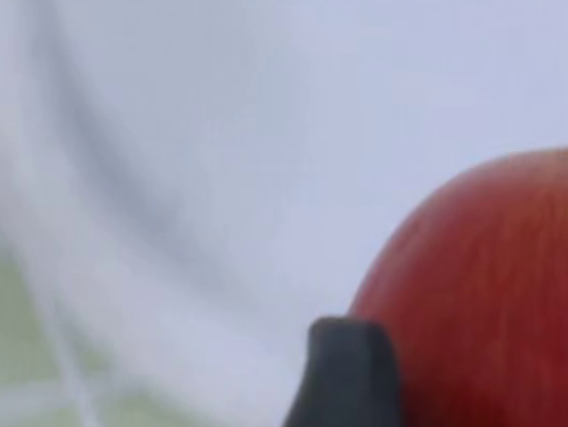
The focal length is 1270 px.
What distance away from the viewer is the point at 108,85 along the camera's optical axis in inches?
10.13

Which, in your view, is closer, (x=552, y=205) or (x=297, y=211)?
(x=552, y=205)

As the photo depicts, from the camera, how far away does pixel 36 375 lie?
28.4 cm

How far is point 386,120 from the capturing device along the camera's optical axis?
25.1cm

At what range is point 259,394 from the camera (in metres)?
0.264

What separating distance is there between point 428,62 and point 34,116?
8.0 cm

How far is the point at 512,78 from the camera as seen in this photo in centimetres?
24.5

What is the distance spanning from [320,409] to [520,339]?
1.6cm

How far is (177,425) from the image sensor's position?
0.929 ft

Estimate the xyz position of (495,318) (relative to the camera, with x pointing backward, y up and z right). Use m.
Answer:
(-0.099, -0.008, 0.016)

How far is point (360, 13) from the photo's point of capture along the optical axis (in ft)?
0.803

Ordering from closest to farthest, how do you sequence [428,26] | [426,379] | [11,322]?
[426,379] < [428,26] < [11,322]

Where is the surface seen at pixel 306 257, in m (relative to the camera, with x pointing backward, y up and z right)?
(-0.263, -0.009, 0.005)

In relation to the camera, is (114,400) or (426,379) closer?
(426,379)

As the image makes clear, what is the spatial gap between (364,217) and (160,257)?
44mm

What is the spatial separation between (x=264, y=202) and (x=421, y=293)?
0.155 m

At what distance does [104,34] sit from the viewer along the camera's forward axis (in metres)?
0.254

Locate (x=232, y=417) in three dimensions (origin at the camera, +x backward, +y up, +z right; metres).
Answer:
(-0.269, -0.043, -0.011)

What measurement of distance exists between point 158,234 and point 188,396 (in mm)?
35

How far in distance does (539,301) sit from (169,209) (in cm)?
17.1

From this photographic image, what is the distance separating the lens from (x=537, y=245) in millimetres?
103

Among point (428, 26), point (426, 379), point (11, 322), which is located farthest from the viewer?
point (11, 322)

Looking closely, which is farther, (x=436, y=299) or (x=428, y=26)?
(x=428, y=26)
